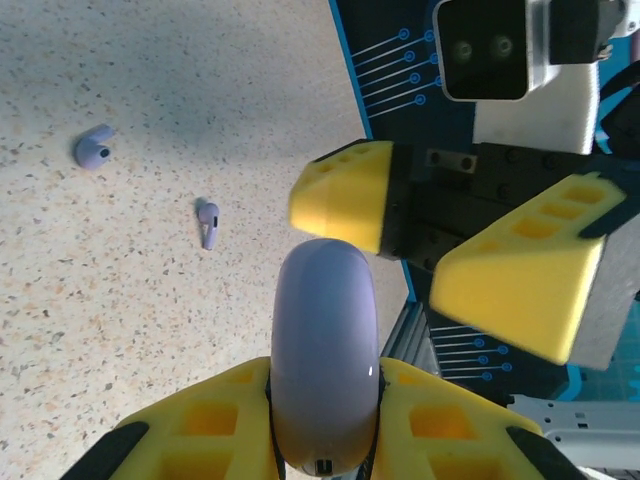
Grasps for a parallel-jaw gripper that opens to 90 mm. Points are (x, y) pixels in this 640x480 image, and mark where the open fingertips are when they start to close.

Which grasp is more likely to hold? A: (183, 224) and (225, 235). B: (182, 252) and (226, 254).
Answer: A

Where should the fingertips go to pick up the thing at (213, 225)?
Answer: [[187, 224], [220, 230]]

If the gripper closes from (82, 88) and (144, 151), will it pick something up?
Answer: No

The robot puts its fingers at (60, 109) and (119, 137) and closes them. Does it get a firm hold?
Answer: No

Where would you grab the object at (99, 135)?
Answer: [[41, 128], [128, 170]]

